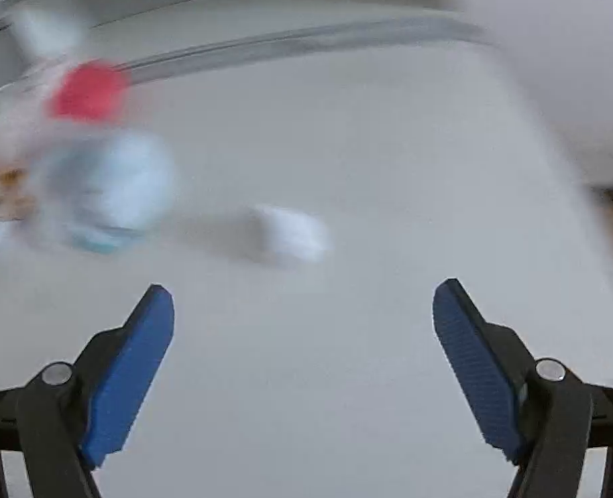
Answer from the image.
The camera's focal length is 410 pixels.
Operator: Work out how much farther the point at (407, 43) lies from the camera than the point at (145, 492) does. (in metres) Round it. Answer in JSON.
Robot: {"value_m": 0.16}
Operator: distance from camera to the point at (17, 220)? (in metres) Round it. Answer in JSON.
Robot: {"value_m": 0.27}
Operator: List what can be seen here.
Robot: Gripper fingers, a small white object, blurry red and pale blue items, a pale surface
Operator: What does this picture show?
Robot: It shows an open gripper above a pale surface, with a small white object in front of it and some blurry colourful items off to the left.
Operator: Looking at this photo, what's the depth of the point @ (116, 189)? (in metres) Round it. Answer in JSON.
Robot: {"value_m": 0.22}
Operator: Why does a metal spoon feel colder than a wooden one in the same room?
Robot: Metal conducts heat away from your hand faster than wood does.
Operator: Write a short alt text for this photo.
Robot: Two blue-padded gripper fingers reach over a pale surface with blurry objects on it.
